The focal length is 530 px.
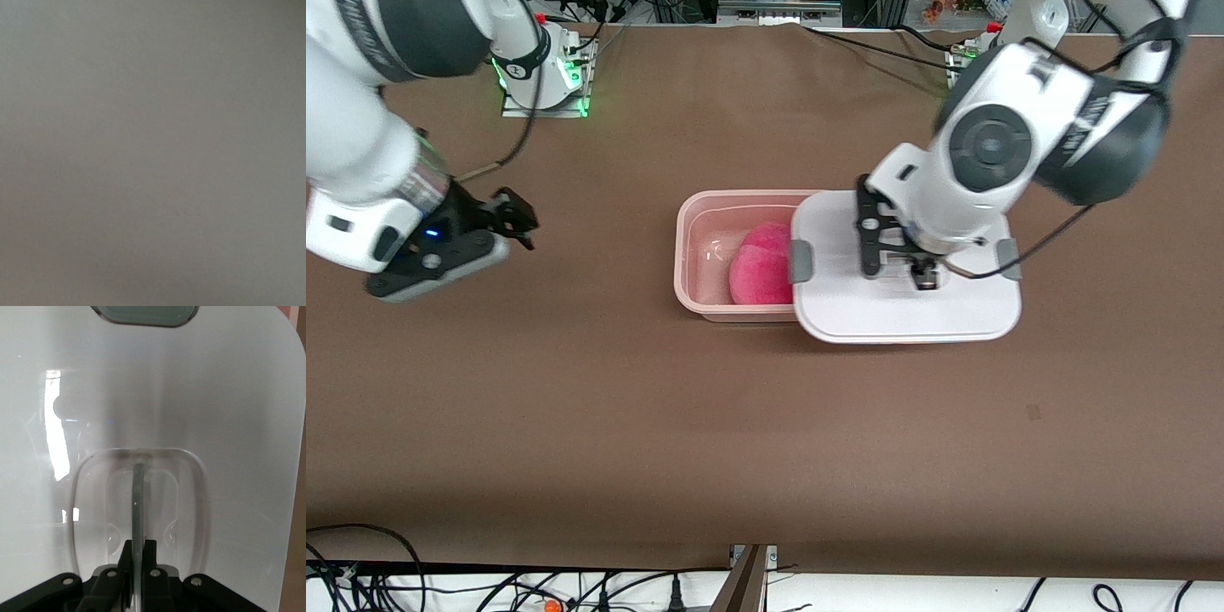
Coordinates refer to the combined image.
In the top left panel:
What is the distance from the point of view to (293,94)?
567 millimetres

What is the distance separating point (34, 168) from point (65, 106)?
73 millimetres

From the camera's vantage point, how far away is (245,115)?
0.56m

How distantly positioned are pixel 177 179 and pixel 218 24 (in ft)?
0.54

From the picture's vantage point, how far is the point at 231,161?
0.56 meters

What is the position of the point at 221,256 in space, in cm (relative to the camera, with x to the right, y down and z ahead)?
(7.3, 11.3, 57.0)

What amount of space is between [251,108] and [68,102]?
0.19 metres

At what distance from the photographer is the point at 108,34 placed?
547 mm

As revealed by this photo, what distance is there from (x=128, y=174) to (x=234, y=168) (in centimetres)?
11.3

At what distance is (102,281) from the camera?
560 millimetres

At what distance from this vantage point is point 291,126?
1.867 feet

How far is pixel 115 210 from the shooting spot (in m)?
0.56

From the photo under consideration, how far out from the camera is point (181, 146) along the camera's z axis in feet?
1.84

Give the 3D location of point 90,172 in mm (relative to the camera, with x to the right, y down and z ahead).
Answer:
(-67, 21, 553)

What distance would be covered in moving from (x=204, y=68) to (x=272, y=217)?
0.569ft

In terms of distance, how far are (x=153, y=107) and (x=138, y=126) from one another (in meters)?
0.03

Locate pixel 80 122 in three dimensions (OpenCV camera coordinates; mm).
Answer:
(-76, -31, 549)

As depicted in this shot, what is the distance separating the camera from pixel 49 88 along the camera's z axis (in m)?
0.54
